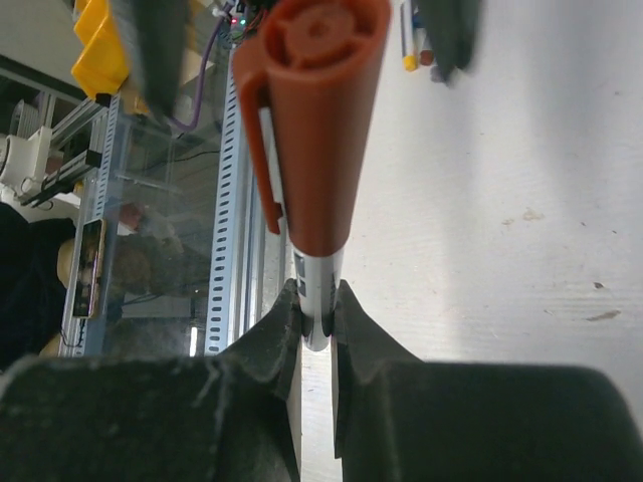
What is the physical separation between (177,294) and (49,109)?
2445 mm

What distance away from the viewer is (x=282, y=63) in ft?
0.12

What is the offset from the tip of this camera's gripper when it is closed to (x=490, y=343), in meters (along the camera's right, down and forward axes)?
(0.105, 0.044, 0.091)

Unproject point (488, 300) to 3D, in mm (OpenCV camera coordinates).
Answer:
(104, 36, 245)

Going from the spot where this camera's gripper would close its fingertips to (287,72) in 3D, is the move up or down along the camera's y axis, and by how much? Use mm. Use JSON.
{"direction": "up", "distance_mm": 33}

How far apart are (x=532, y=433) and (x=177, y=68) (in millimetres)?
123

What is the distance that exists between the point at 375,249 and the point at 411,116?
107 millimetres

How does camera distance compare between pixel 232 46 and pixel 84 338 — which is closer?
pixel 232 46

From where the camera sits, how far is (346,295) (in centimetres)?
12.5

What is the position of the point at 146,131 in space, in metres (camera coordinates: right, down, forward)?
(-0.295, -0.188, 0.648)

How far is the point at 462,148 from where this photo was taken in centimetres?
27.3

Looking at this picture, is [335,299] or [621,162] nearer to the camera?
[335,299]

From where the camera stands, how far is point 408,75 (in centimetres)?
31.3

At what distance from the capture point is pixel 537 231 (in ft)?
0.77

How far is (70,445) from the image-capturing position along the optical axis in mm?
30

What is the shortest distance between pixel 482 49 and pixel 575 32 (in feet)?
0.18

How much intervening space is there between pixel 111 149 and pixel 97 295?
27.0cm

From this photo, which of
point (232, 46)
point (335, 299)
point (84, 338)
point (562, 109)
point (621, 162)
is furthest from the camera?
point (84, 338)

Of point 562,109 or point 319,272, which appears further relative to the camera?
point 562,109

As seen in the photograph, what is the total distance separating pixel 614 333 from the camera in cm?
20.2

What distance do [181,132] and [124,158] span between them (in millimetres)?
186

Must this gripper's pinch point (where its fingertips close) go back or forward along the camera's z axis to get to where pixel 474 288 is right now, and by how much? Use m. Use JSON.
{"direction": "forward", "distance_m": 0.103}

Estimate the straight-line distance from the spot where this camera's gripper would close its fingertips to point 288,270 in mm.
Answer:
216

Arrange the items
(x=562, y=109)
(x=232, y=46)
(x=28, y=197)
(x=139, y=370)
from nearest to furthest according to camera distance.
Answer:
(x=139, y=370)
(x=562, y=109)
(x=232, y=46)
(x=28, y=197)

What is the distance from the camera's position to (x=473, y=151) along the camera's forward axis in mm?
268

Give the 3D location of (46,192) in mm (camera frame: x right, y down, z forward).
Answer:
(-617, -115, 863)

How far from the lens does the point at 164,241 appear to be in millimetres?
542
